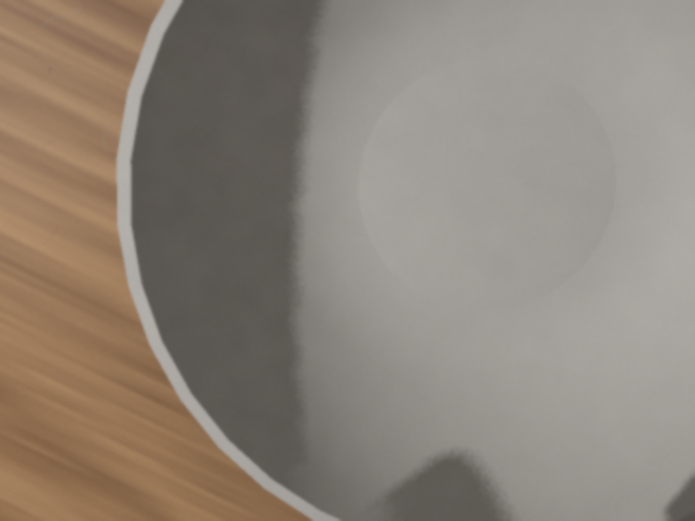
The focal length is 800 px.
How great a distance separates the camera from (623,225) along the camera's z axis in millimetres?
202

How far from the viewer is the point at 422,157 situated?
20.3 cm

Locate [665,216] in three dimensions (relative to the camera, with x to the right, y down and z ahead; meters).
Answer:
(0.079, -0.011, 0.199)

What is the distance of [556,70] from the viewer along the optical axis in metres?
0.195

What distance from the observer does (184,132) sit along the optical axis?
0.180 metres

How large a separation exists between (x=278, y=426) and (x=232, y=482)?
5.3cm

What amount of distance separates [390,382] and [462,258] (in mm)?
37

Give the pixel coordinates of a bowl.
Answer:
(478, 249)

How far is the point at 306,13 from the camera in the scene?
0.605 ft

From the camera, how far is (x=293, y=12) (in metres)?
0.183

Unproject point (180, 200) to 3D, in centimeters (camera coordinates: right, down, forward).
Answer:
(-3.8, -1.4, 18.4)

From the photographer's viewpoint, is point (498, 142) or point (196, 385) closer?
point (196, 385)

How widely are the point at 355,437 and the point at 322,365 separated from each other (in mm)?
20

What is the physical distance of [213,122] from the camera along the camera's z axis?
0.185 meters

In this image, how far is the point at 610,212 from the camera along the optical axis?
202mm

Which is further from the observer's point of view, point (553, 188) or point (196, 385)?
point (553, 188)

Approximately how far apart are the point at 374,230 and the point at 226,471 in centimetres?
8.5
